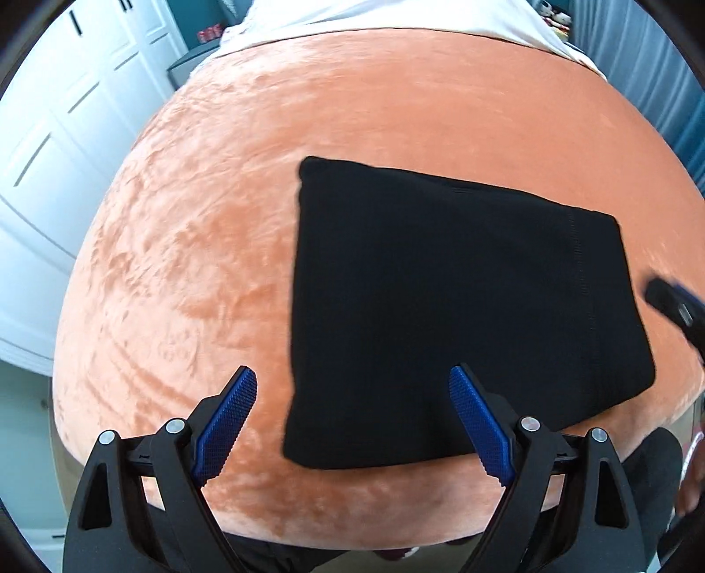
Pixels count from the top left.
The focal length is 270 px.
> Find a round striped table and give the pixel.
not in view
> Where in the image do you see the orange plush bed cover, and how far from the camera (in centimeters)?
(212, 247), 26.3 cm
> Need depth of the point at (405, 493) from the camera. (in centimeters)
16.2
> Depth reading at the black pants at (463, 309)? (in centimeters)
18.8
